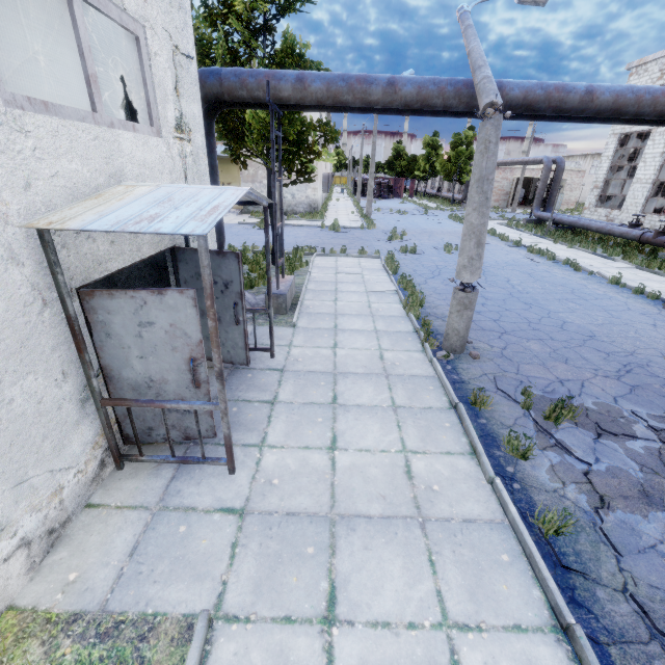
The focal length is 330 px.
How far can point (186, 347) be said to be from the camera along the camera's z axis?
399 cm

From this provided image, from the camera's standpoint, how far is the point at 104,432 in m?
3.95

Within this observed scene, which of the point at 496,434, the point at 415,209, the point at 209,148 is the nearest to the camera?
the point at 496,434

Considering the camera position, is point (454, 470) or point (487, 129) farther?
point (487, 129)

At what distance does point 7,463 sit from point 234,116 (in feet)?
40.8

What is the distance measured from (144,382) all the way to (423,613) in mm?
3820

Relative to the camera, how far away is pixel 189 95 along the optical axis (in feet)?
19.5

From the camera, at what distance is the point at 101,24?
19.1 ft

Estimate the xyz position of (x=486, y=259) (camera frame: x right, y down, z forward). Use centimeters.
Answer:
(748, -355, 1612)

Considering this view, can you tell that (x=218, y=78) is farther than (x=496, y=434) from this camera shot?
Yes

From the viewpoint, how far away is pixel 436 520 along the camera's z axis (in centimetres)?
376

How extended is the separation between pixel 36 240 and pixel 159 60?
146 inches

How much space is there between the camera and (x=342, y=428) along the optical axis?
5.05 metres

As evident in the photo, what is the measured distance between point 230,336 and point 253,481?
9.31 feet

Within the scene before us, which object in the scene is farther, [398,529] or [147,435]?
[147,435]

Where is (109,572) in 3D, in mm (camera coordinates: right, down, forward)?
(-2118, 2276, 3160)

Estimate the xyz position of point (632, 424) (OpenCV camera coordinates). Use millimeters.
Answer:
(4849, 1488, 5379)

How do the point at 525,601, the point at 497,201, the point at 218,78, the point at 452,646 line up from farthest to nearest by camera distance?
the point at 497,201, the point at 218,78, the point at 525,601, the point at 452,646

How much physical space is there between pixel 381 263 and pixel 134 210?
1214 centimetres

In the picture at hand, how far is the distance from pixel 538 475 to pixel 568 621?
1.82 m

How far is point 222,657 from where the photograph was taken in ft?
8.66

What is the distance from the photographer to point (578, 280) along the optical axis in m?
13.3

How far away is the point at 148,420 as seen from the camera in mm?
4344
